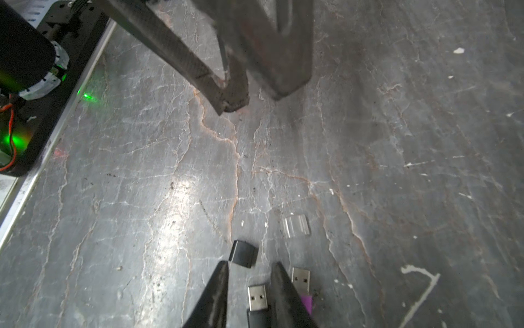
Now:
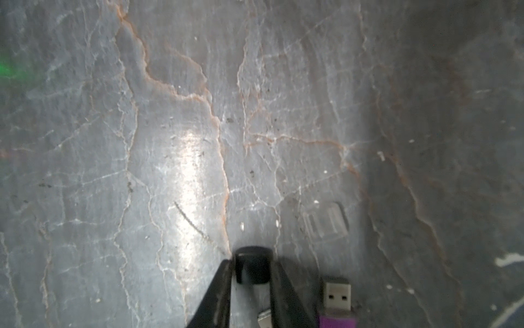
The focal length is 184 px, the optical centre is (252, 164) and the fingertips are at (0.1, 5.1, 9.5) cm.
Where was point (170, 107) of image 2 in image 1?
[211, 143]
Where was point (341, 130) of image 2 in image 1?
[309, 173]
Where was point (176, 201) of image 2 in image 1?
[201, 199]
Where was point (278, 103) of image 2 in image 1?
[275, 152]
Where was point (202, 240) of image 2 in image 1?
[212, 229]
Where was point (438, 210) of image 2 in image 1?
[364, 230]
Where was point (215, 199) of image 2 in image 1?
[227, 202]
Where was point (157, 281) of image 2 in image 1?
[171, 257]
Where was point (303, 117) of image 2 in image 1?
[288, 162]
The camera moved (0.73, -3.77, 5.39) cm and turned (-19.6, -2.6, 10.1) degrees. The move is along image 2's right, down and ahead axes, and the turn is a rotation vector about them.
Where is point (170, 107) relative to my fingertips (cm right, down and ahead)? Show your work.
Same point in image 1: (211, 143)
Lens distortion: small
Corrected for the turn = (211, 143) rotated by (19.6, 2.6, -10.1) degrees = (207, 83)
Shift in x = 207 - 170 = 37 px
Pixels from centre = 207 - 252 = -45 px
Depth = (focal length * move right - pixels from centre * move ahead) / shift = (184 * 0.73 - (-45) * 5.39) / 37 = (134.32 - (-242.55)) / 37 = 376.87 / 37 = 10.2 cm
Right of the camera: about -4.6 cm
Down from the camera: about -2.9 cm
Offset = (right, down, depth) - fingertips = (-4.6, -2.9, 10.2) - (0.1, 5.1, 9.5) = (-4.7, -8.0, 0.7) cm
Between the fingers? no
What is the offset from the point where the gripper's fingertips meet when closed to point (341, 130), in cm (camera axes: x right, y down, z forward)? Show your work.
Same point in image 1: (309, 173)
Lens distortion: small, but non-square pixels can throw off triangulation
Depth: about 8.9 cm
Right of the camera = (x - centre x) * depth / focal length = (341 - 252) * 8.9 / 184 = 4.3 cm
Down from the camera = (y - centre y) * depth / focal length = (130 - 164) * 8.9 / 184 = -1.6 cm
Offset = (right, down, depth) - fingertips = (4.3, -1.6, 8.9) - (0.1, 5.1, 9.5) = (4.2, -6.7, -0.6) cm
Between the fingers? no
